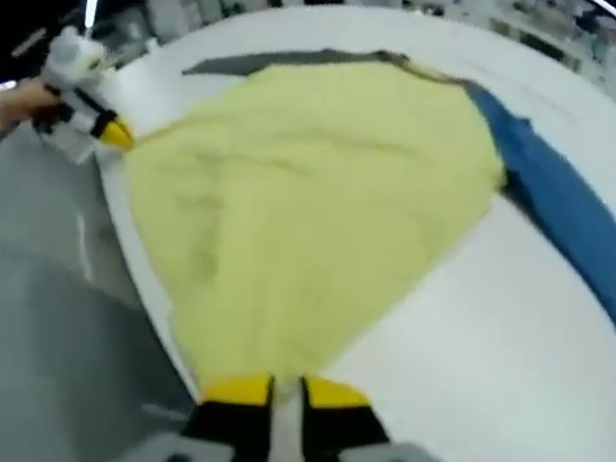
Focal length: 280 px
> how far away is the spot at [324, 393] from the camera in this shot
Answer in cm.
Roughly 8.6 cm.
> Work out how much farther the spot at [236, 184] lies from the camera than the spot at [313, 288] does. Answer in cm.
Roughly 6.5 cm.
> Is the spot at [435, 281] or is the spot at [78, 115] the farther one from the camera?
The spot at [78, 115].
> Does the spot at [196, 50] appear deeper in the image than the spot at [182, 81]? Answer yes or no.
Yes.
